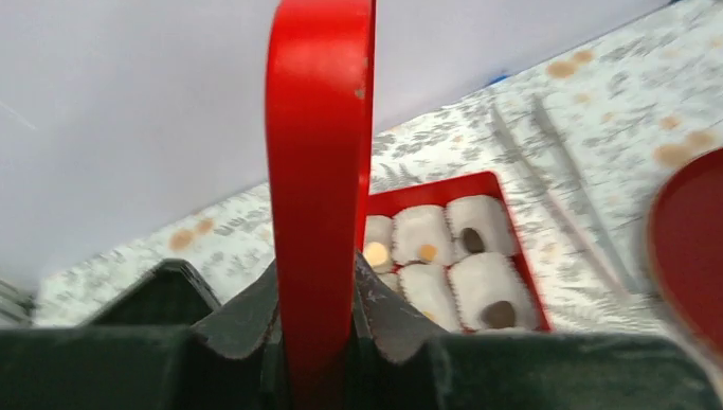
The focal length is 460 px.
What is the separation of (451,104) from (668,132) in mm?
276

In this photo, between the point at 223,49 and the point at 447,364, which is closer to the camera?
the point at 447,364

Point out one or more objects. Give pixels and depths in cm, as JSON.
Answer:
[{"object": "box lid", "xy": [324, 97], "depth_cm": 5.5}]

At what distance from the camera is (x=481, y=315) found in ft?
1.587

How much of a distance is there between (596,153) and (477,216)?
178 millimetres

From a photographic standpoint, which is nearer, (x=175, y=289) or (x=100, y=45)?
(x=175, y=289)

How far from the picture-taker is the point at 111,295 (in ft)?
2.037

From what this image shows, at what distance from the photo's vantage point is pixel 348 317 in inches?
3.00

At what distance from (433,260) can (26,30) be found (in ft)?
1.592

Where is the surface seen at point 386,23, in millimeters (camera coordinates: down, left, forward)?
(-225, -31, 565)

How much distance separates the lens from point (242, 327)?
77mm

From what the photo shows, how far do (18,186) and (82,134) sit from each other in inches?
4.54

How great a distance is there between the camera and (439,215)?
1.850 feet

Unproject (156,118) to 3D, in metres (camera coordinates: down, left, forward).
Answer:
(-0.106, 0.252, 0.539)

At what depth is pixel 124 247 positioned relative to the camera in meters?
0.670

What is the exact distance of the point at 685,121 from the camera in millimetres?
585

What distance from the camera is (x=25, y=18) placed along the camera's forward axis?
408 millimetres

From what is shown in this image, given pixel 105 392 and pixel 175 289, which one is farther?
pixel 175 289
